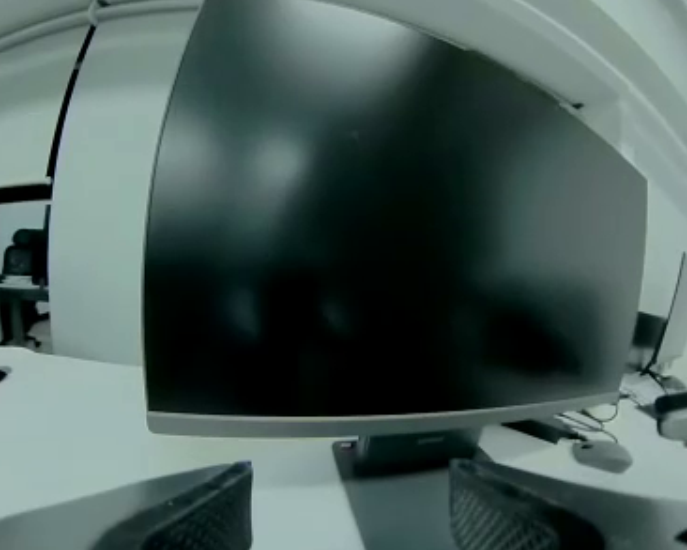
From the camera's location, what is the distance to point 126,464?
232 millimetres

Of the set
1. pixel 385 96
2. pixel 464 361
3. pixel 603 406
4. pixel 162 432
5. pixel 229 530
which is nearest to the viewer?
pixel 229 530

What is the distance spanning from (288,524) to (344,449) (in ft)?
0.420

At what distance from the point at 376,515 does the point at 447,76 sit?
0.390 meters

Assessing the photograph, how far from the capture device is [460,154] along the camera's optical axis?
20.2 cm

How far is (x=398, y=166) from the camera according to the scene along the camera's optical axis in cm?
19.1

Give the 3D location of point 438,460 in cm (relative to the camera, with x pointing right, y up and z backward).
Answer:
(11.9, -23.1, -29.6)

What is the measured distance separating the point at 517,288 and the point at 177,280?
0.836ft

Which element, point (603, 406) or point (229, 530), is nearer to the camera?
point (229, 530)

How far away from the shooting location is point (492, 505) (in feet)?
0.183

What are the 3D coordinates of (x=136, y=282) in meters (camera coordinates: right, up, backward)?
(-0.401, -0.002, -0.488)

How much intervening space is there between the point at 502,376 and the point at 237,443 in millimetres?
322

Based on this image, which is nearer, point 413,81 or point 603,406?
point 413,81

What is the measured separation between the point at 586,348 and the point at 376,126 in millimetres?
312

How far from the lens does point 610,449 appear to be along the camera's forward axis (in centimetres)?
28.9

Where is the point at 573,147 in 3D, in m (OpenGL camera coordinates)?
(0.228, 0.139, -0.234)

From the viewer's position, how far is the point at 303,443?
33.0 cm

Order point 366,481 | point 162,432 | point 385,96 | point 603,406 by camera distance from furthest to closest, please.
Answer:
point 603,406 → point 366,481 → point 385,96 → point 162,432

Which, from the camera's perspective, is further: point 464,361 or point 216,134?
point 464,361

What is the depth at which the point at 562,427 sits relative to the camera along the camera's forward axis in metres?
0.363

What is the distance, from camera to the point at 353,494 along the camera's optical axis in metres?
0.237

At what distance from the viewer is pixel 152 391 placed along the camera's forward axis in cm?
15.6

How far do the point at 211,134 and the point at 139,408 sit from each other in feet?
1.339
